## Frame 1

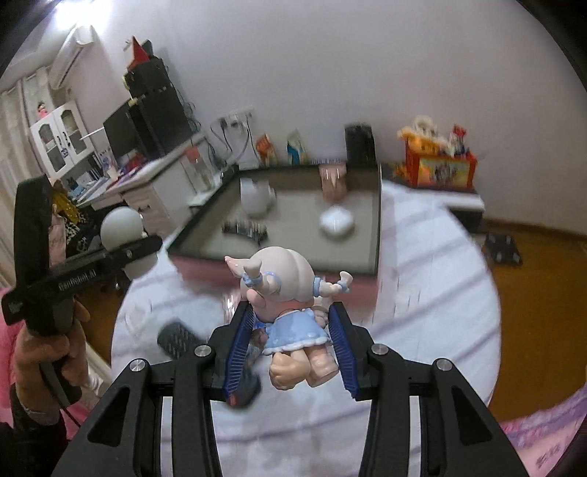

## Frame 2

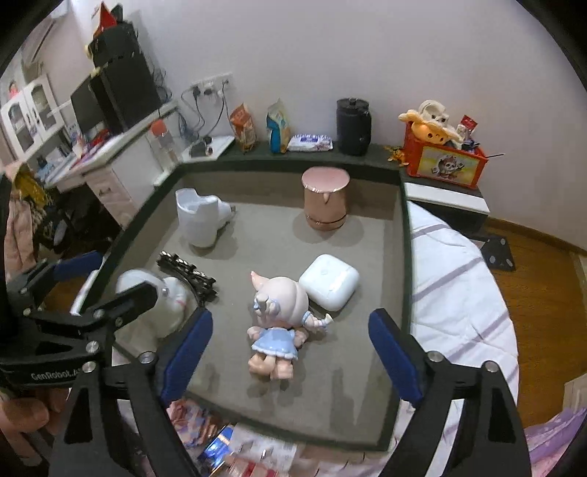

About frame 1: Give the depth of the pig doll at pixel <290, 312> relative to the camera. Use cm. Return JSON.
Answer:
{"estimate_cm": 10.6}
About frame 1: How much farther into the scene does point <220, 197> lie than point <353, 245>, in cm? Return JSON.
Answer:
{"estimate_cm": 10.8}
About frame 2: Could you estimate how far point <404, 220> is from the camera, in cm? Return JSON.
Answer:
{"estimate_cm": 17.0}
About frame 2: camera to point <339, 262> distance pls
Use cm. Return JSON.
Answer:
{"estimate_cm": 18.4}
